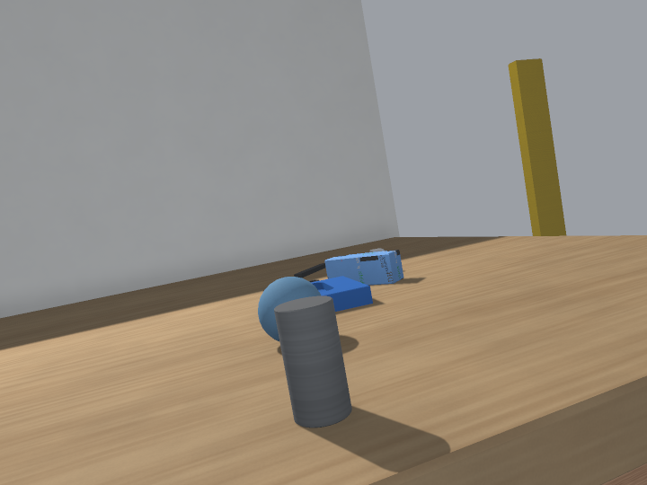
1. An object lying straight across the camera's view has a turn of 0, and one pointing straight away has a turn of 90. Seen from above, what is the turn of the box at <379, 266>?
33 deg
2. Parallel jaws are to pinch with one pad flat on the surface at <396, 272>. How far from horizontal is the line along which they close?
1 deg
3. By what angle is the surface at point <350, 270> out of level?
90 deg
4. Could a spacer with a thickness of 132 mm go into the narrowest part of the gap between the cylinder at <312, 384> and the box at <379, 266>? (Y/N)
Y
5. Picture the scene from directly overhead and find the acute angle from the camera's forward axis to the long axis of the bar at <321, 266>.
27 deg
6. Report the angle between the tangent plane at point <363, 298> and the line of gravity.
0 deg
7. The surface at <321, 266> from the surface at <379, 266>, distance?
193 mm
